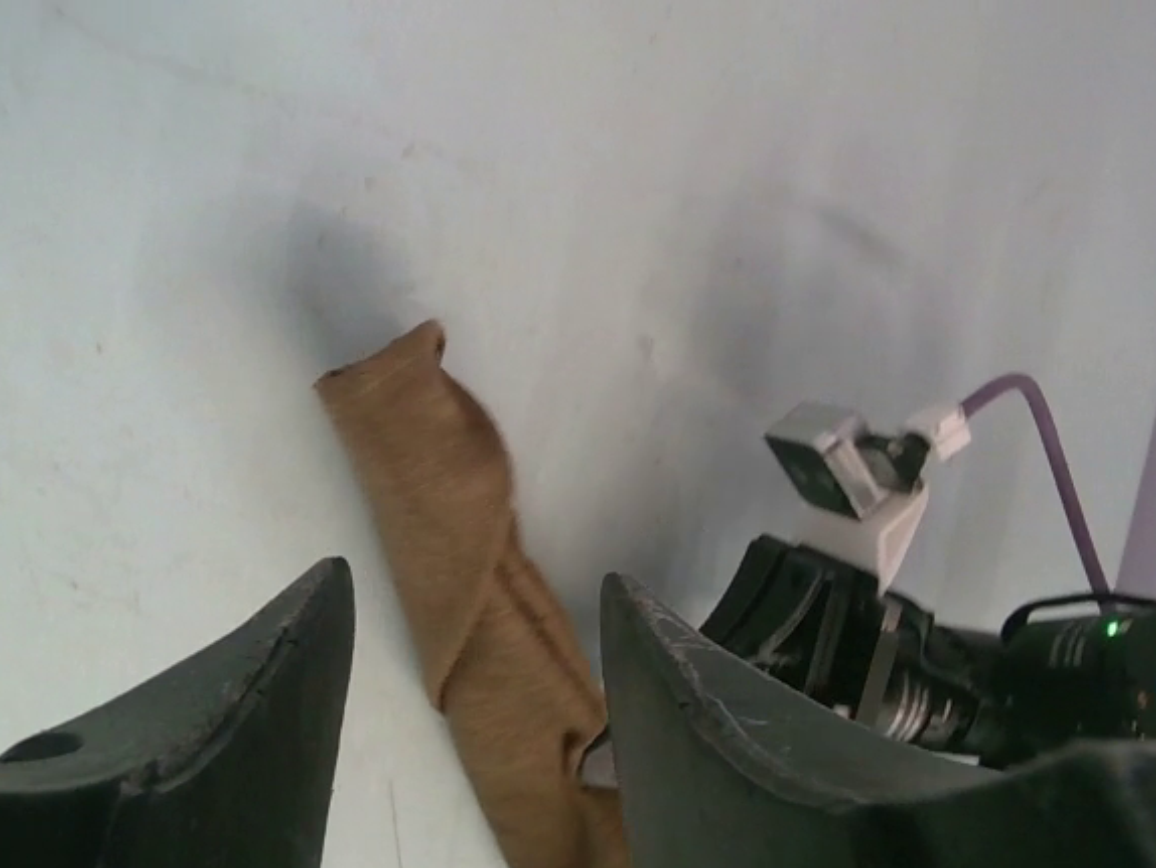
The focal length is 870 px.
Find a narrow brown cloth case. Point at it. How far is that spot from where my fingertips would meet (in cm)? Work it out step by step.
Where the fingertips would meet: pixel (472, 590), depth ~ 14.9 cm
Narrow brown cloth case: pixel (510, 683), depth ~ 32.0 cm
Forward = object depth - fingertip depth = 32.0 - 14.9 = 17.1 cm
Right of the fingertips ~ 1.2 cm
Down from the fingertips ~ 5.5 cm
Straight-line distance = sqrt(forward**2 + right**2 + down**2) = sqrt(17.1**2 + 1.2**2 + 5.5**2) = 18.0 cm
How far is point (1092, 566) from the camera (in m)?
0.684
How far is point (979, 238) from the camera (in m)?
0.526
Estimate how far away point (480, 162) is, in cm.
32.1
